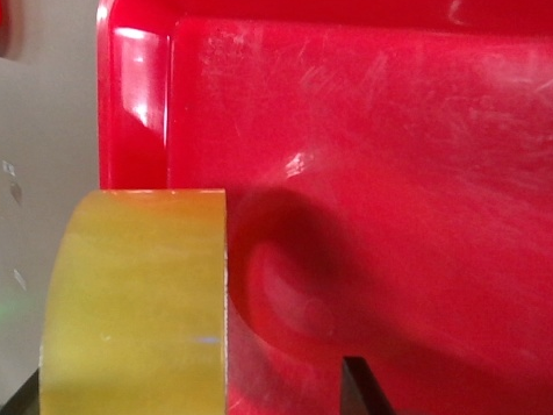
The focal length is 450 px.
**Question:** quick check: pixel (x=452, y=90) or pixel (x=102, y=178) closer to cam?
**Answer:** pixel (x=452, y=90)

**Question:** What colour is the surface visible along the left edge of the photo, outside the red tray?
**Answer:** Grey

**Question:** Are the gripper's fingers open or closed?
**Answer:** Open, with fingers apart

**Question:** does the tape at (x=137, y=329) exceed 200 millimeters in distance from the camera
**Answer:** nope

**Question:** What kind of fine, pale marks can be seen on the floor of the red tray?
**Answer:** Scratches

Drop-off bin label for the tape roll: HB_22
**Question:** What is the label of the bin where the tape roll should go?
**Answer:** HB_22

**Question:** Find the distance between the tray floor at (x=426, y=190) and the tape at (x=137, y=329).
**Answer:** approximately 97 millimeters

